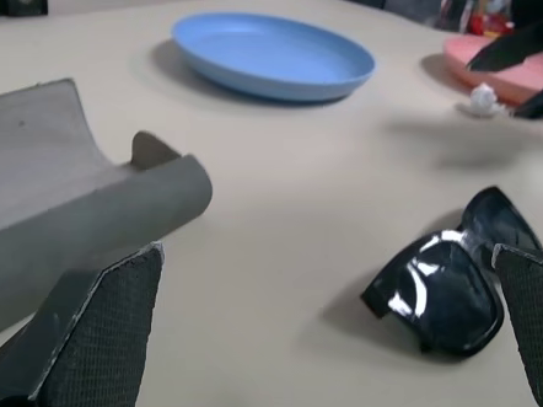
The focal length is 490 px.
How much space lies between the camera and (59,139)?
274mm

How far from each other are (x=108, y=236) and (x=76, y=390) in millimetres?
149

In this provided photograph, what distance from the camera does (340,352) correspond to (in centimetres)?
18.3

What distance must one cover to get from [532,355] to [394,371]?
9.9 centimetres

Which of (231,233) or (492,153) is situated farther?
(492,153)

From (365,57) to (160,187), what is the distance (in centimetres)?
29.7

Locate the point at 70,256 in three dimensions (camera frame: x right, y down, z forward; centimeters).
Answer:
(-8.0, 2.1, 19.3)

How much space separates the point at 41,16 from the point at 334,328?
17.93 inches

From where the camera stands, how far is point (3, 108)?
0.25 metres

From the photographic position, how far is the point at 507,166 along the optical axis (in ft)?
1.11

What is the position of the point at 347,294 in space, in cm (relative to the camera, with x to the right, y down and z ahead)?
(3.3, 4.0, 21.0)

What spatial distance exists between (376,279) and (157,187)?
107mm

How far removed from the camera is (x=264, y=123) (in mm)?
342

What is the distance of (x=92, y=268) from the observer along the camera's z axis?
0.08 m

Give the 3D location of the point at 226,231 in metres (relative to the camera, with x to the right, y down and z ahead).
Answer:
(-0.022, 0.014, 0.236)

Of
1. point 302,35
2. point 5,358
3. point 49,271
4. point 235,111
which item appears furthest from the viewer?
point 302,35

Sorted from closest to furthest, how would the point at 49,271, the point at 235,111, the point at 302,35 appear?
1. the point at 49,271
2. the point at 235,111
3. the point at 302,35

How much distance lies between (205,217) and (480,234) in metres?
0.14

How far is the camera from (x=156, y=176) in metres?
0.23

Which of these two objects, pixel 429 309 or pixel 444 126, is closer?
pixel 429 309

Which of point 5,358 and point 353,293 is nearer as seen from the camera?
point 5,358

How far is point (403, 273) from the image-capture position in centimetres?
19.5

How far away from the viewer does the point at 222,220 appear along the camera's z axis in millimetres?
243
